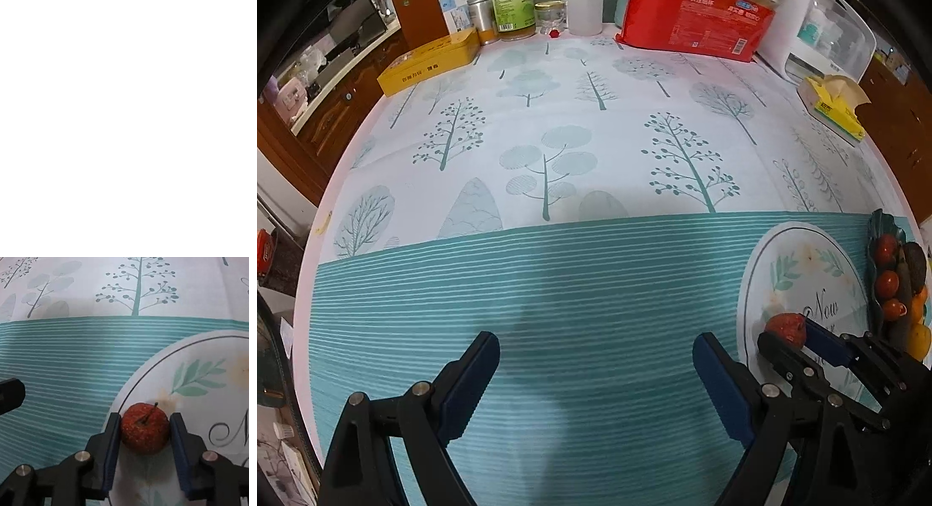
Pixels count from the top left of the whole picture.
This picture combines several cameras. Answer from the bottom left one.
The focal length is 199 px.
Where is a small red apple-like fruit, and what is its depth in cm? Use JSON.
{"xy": [144, 430], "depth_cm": 10.5}
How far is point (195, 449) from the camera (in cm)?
8.5
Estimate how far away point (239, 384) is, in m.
0.133
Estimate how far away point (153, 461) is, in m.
0.117
